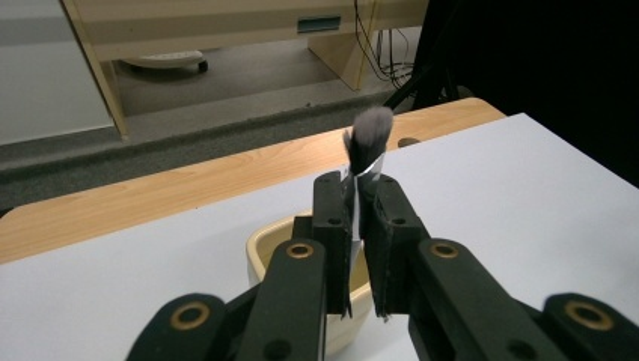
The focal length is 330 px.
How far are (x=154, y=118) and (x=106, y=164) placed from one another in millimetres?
302

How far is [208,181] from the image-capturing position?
435 millimetres

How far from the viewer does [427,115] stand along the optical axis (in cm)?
60.5

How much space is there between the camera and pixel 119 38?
1113mm

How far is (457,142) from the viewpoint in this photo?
522 mm

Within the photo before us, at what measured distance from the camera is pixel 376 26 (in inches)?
62.07

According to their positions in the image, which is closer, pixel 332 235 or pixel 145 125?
pixel 332 235

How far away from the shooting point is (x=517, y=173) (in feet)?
1.59

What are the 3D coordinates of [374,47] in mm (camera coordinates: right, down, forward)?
(297, -725, 1771)

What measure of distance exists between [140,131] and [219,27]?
54.1 cm

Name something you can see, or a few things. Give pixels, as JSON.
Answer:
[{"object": "cup", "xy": [264, 251]}]

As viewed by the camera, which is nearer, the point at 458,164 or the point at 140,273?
the point at 140,273

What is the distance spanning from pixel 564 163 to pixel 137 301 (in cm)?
61.2

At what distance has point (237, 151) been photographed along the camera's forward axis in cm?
135.8

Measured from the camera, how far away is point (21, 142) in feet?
3.80

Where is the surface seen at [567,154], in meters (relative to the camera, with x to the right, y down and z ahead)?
(0.406, -0.044, 0.533)

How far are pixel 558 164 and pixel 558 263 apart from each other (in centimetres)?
20.7

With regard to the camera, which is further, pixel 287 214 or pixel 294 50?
pixel 294 50
